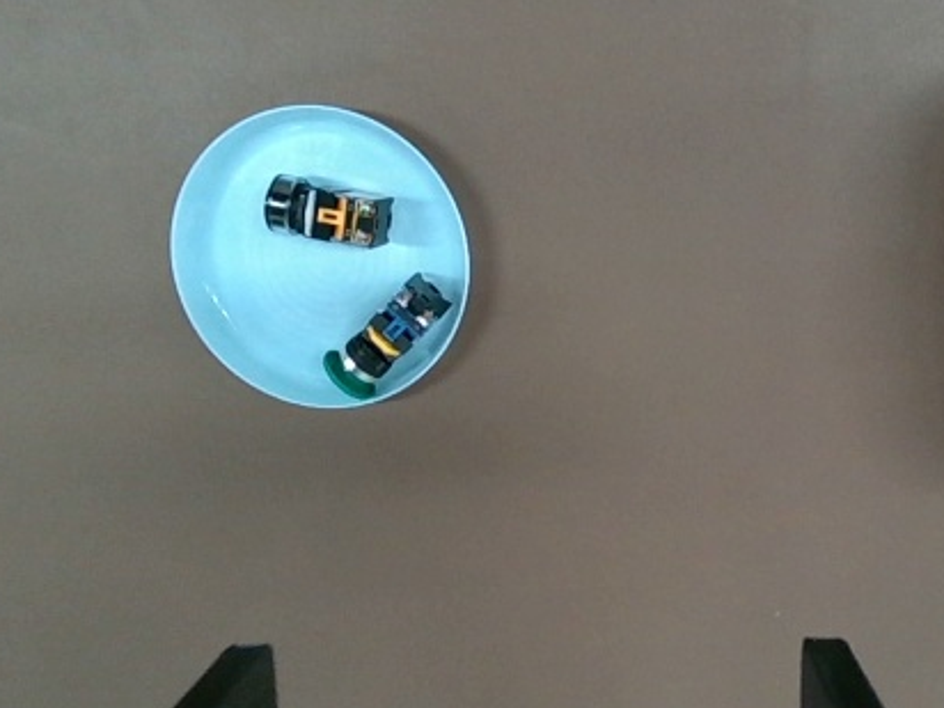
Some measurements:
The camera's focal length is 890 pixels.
I'm curious how wide the light blue plate at pixel (269, 299) is. Measure in cm. Round it.
19
Give the depth of the light blue plate at pixel (269, 299) relative to the camera. Measure in cm. Round it.
56
